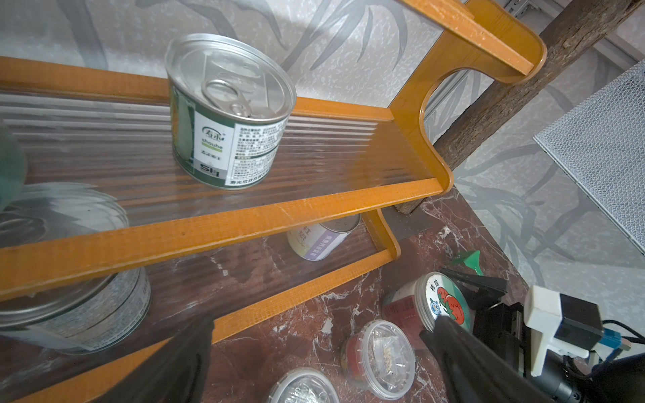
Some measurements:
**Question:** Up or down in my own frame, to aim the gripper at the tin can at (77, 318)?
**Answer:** down

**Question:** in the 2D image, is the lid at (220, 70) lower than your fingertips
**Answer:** no

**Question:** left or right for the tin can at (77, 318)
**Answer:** left

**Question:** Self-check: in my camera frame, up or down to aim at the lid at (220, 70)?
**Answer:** up

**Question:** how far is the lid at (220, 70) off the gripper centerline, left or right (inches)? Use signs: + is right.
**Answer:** -2.4

